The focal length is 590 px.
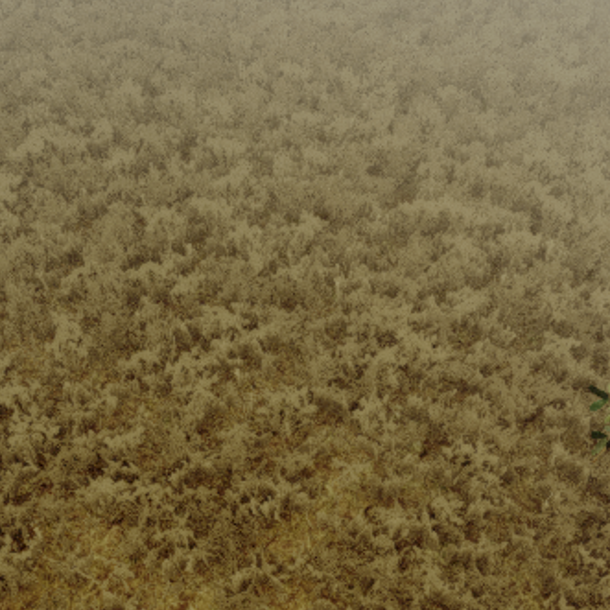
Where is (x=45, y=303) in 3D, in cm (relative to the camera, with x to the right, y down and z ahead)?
(-368, -1, 802)

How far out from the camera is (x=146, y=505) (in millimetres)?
5545

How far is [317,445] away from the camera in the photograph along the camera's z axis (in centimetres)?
660

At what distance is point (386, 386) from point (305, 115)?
5706 mm

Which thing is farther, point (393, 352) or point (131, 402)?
point (393, 352)

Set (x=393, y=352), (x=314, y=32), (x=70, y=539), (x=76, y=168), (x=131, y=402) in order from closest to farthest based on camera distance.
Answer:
(x=70, y=539) < (x=131, y=402) < (x=393, y=352) < (x=76, y=168) < (x=314, y=32)

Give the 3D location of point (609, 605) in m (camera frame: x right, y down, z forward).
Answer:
(2.69, 2.71, 5.27)

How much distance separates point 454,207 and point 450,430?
3.84m

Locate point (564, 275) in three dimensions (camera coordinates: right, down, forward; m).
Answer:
(3.51, -0.31, 8.80)

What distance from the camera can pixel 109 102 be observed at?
1105 cm

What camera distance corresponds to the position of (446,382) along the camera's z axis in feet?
25.2

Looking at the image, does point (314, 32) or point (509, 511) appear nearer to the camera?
point (509, 511)

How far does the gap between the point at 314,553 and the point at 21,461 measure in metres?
3.39

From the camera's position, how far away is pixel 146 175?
986 centimetres

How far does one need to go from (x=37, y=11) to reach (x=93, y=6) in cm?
133

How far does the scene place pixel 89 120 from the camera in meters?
11.1

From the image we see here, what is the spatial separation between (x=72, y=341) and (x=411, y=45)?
1021cm

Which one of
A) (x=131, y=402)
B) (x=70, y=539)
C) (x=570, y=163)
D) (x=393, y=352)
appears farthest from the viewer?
(x=570, y=163)

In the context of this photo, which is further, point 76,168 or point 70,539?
point 76,168

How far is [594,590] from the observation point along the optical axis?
5.75m

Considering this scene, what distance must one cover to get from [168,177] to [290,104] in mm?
3463

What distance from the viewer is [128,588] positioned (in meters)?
5.01

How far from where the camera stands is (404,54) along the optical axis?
539 inches
